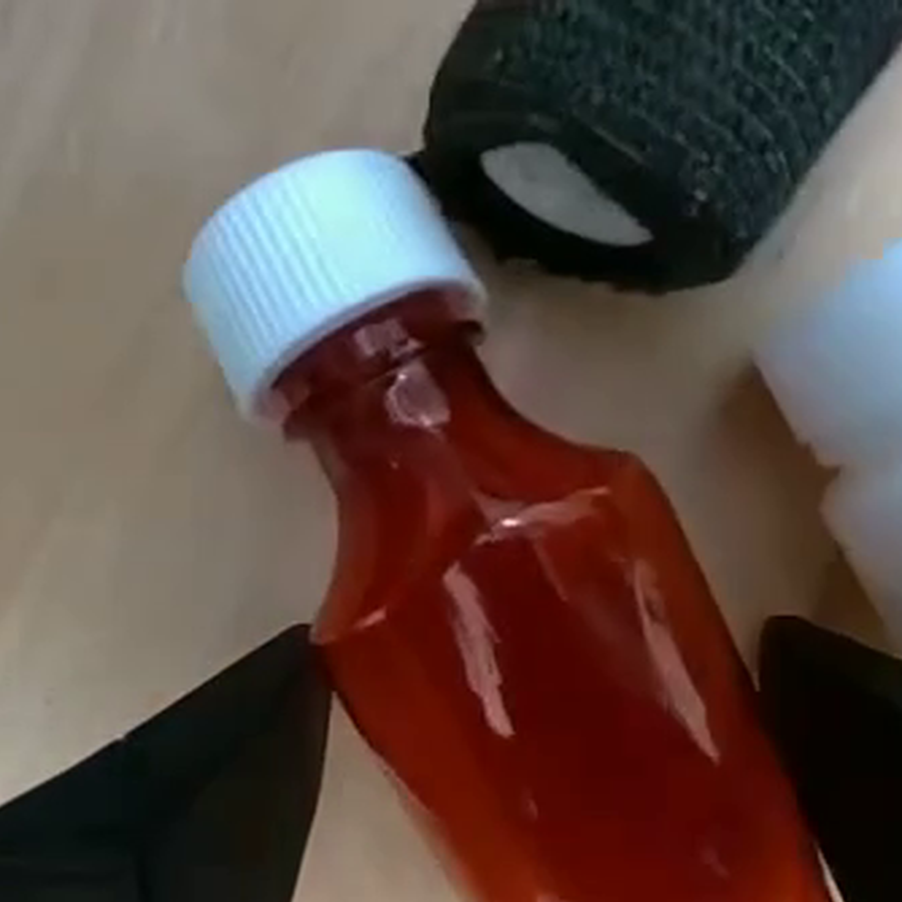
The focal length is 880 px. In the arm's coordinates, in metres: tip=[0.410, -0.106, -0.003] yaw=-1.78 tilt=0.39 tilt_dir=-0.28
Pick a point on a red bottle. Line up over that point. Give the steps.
Red bottle: at (544, 687)
Where the gripper would land: (539, 647)
Error right in the picture ≈ -0.003 m
Error up in the picture ≈ 0.000 m
Picture right, in the arm's axes = (cos(yaw), sin(yaw)) = (cos(-1.78), sin(-1.78)) = (-0.208, -0.978)
Picture up, in the arm's axes = (-sin(yaw), cos(yaw)) = (0.978, -0.208)
Move = error right × picture right + error up × picture up = -0.003 × (-0.208, -0.978) + 0.000 × (0.978, -0.208) = (0.001, 0.003) m
New position = tip + move = (0.410, -0.106) + (0.001, 0.003) = (0.411, -0.103) m
Distance to move = √(0.001² + 0.003²) = 0.003 m
Lined up before the move (within 0.02 m)? 0.003 < 0.02, so yes
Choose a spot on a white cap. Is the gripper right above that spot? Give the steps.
White cap: at (328, 241)
Where the gripper would land: (539, 647)
Error right in the picture ≈ -0.022 m
Error up in the picture ≈ 0.042 m
Picture right, in the arm's axes = (cos(yaw), sin(yaw)) = (cos(-1.78), sin(-1.78)) = (-0.208, -0.978)
Picture up, in the arm's axes = (-sin(yaw), cos(yaw)) = (0.978, -0.208)
Move = error right × picture right + error up × picture up = -0.022 × (-0.208, -0.978) + 0.042 × (0.978, -0.208) = (0.046, 0.013) m
New position = tip + move = (0.410, -0.106) + (0.046, 0.013) = (0.456, -0.093) m
Distance to move = √(0.046² + 0.013²) = 0.048 m
Lined up (within 0.02 m)? 0.048 ≥ 0.02, so no
